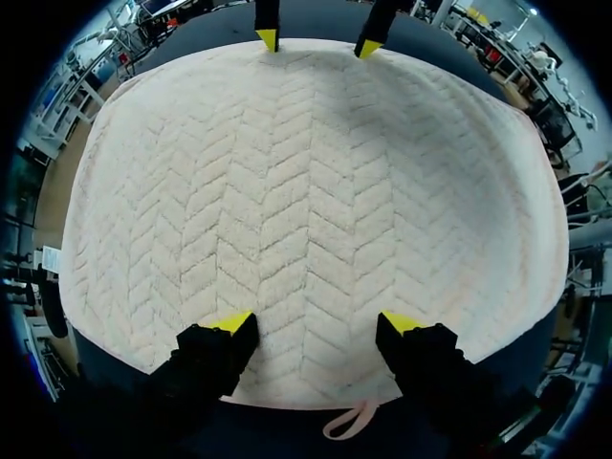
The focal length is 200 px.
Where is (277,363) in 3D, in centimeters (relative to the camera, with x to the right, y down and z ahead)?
(-2.1, 7.3, 9.9)

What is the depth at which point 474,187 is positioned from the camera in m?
0.122

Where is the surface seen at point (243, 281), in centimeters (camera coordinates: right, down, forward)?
(-3.9, 2.5, 10.6)

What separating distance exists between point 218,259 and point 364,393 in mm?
123

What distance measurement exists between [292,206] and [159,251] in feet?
0.305

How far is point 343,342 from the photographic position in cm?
10.3

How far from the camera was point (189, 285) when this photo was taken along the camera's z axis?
0.103 m

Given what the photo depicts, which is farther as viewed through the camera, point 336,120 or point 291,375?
point 336,120

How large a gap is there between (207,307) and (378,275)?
0.101 m

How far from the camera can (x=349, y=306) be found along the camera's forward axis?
0.107m

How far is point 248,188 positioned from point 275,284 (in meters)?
0.058

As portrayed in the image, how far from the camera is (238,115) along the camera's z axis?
0.123 metres

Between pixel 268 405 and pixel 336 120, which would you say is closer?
pixel 268 405

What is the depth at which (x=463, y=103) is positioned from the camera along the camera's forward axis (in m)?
0.142

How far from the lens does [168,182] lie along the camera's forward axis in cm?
11.2

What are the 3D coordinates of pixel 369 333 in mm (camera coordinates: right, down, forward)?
(32, 56, 105)

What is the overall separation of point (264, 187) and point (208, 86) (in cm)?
12.8

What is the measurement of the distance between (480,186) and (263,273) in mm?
178

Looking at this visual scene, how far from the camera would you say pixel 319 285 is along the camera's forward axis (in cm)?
10.8

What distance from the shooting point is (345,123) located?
124 mm

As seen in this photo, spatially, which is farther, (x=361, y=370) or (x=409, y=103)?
(x=409, y=103)
